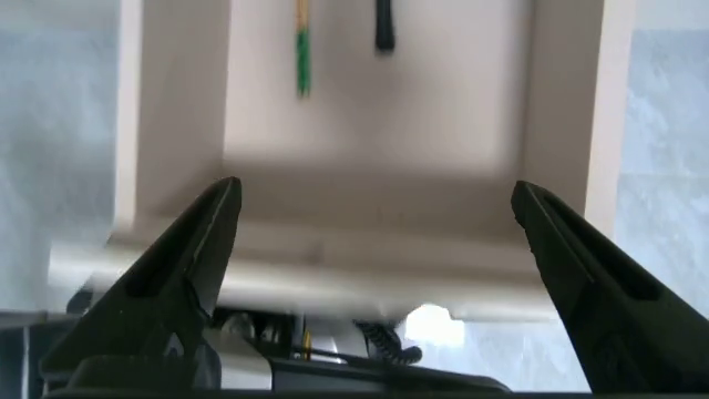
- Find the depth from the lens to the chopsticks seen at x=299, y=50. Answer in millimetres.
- 417 millimeters
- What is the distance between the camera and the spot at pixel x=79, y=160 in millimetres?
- 923 millimeters
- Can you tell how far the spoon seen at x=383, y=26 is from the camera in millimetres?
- 403 millimeters
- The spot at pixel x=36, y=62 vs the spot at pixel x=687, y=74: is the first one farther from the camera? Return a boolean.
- true
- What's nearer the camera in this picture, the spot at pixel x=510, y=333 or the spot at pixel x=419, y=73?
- the spot at pixel x=419, y=73
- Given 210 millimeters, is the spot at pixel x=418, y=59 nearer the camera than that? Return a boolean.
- false
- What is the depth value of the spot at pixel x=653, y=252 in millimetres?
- 712 millimeters
